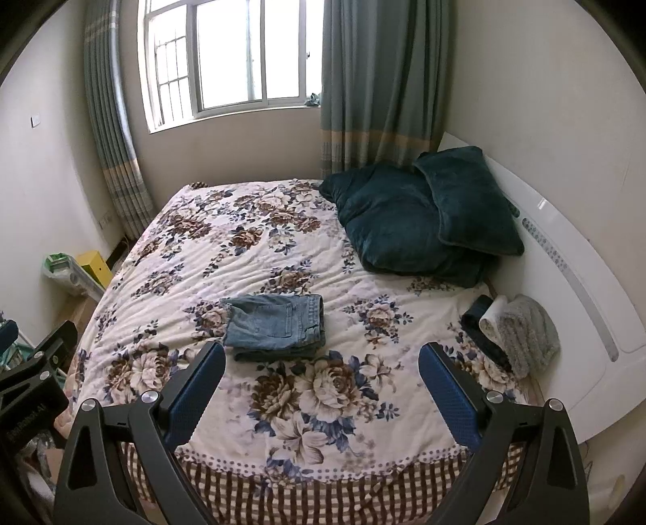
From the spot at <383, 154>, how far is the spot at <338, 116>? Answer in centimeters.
~43.9 cm
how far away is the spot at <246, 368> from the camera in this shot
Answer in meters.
~0.692 m
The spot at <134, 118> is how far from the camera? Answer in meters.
~1.320 m
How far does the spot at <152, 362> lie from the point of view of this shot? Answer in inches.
~26.3 in
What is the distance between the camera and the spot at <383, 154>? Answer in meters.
~1.621 m
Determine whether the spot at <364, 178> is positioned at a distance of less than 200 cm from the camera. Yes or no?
Yes
